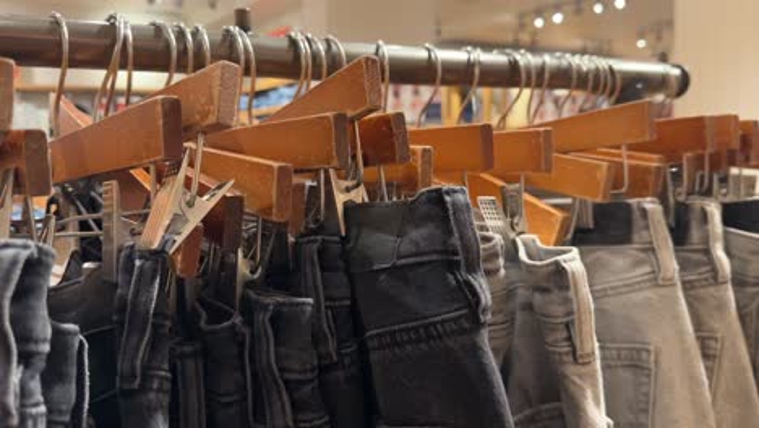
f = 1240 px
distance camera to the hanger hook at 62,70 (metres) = 1.13
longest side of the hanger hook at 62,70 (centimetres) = 11
